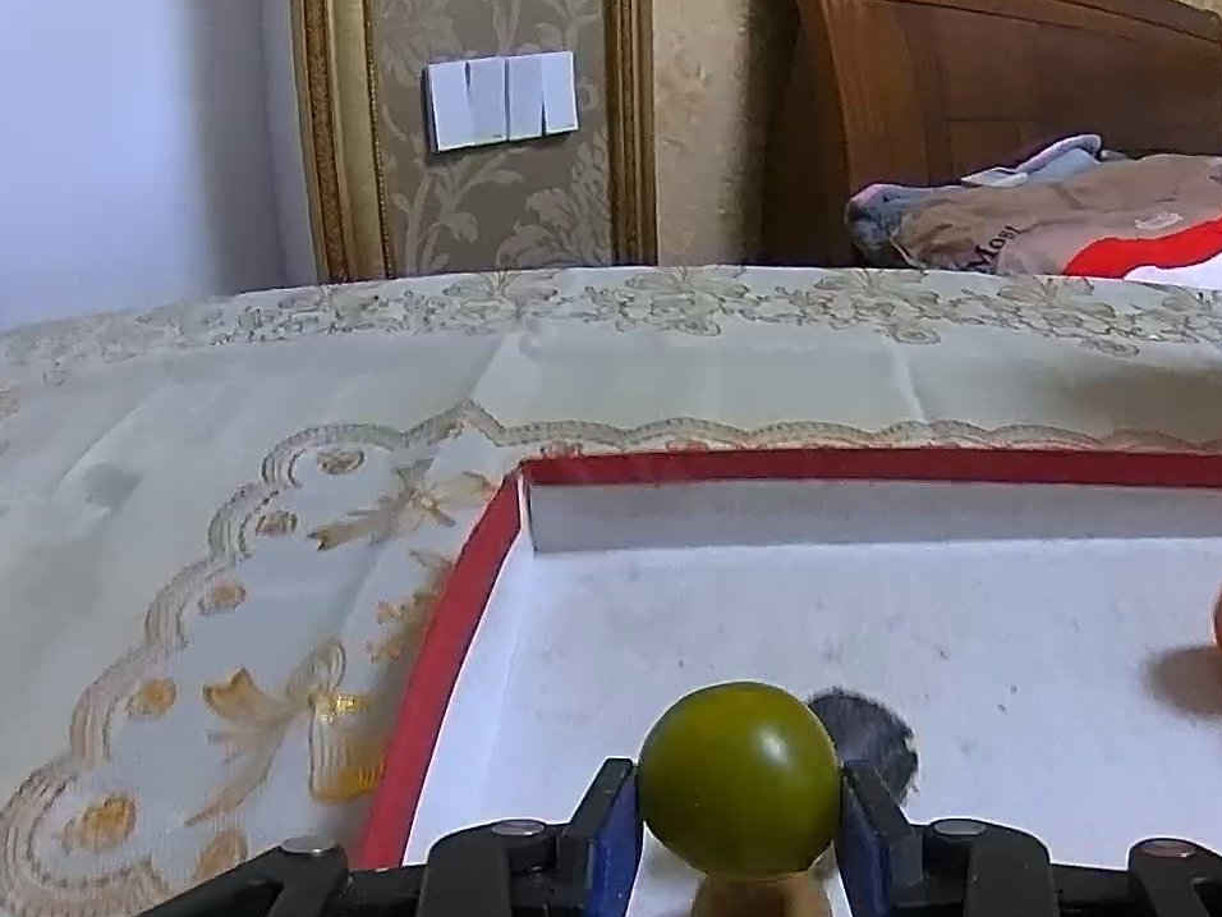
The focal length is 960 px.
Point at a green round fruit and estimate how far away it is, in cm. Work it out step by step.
Location: (735, 766)
Endpoints: (738, 683), (738, 876)
Apparent size = 876 - 683 = 193 px
True size ~ 3.0 cm
Distance from the camera = focal length * true size / apparent size = 960 * 3.0 / 193 = 14.9 cm
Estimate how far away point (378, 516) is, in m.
0.352
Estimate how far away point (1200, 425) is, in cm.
43.7
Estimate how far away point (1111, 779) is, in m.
0.237
